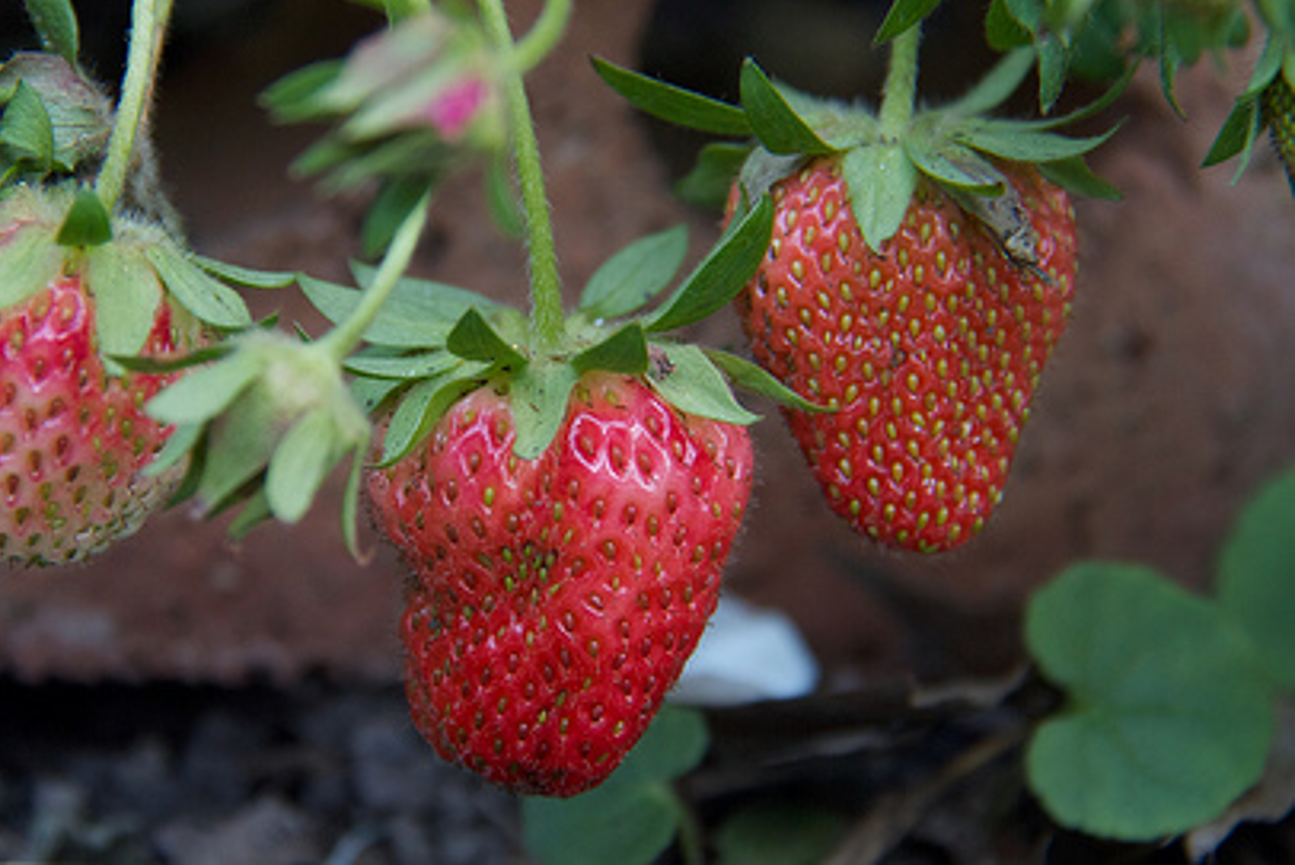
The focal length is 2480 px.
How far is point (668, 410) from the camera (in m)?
0.202
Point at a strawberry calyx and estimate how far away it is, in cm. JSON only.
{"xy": [537, 375], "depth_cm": 20.3}
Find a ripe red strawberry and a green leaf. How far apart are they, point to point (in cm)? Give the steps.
Ripe red strawberry: pixel (559, 576), depth ≈ 20.0 cm
Green leaf: pixel (1143, 703), depth ≈ 25.3 cm
Difference across the image ≈ 6.4 cm
Depth difference = 25.3 - 20.0 = 5.3 cm
Total distance = √(difference across the image² + depth difference²) = √(6.4² + 5.3²) = 8.3 cm
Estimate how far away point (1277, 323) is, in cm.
28.8
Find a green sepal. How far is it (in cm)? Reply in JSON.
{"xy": [1025, 138], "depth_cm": 21.8}
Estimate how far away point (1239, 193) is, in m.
0.282
